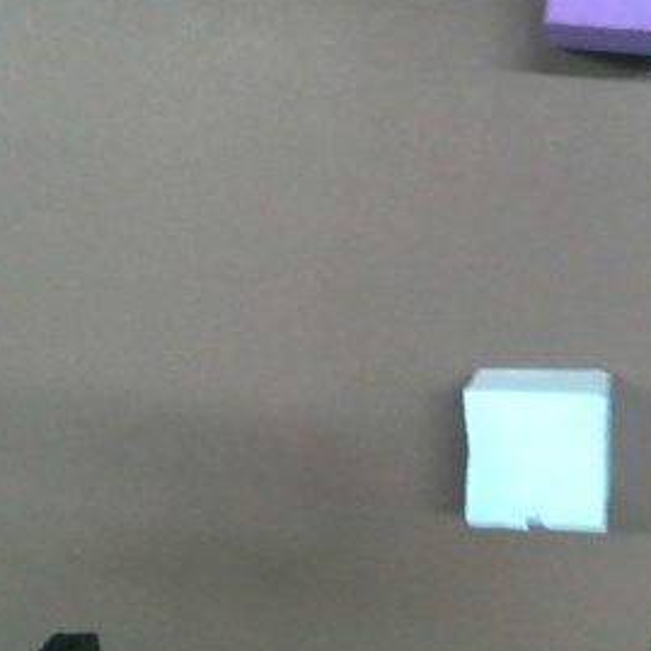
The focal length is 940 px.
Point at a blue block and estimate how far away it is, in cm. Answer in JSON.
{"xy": [540, 422], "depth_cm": 39.6}
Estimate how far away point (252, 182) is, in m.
0.476
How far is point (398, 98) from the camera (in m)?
0.457
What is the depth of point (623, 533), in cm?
46.1
